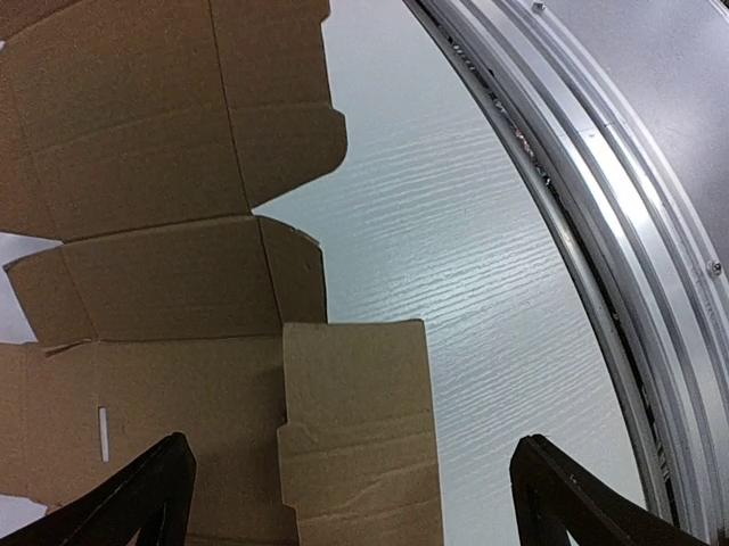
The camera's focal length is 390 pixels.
To get rid of the curved metal rail at (x=615, y=228) with a single half-width crop, which side should I cut away, right or left? Right
If we cropped this photo down to only its right half, would the curved metal rail at (x=615, y=228) still be in it? Yes
